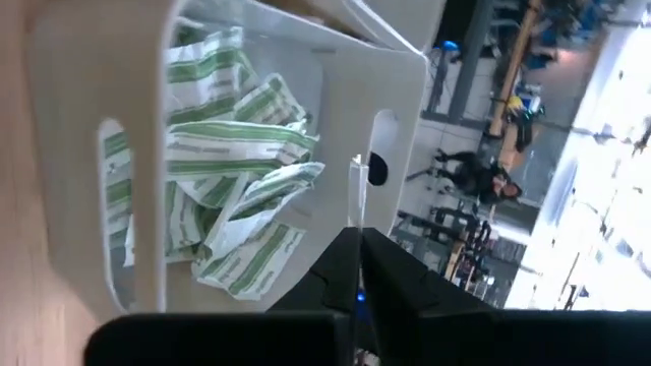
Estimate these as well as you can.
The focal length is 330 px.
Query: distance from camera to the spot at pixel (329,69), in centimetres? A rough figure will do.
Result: About 24 cm.
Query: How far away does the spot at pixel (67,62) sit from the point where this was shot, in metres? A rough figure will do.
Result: About 0.10 m.
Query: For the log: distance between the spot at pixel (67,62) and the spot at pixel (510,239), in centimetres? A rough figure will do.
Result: About 392 cm.
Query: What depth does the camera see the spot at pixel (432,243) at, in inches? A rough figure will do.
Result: About 128 in.
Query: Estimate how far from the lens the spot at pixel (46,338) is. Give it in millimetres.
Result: About 145 mm.
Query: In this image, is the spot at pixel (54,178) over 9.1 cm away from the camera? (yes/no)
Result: Yes.
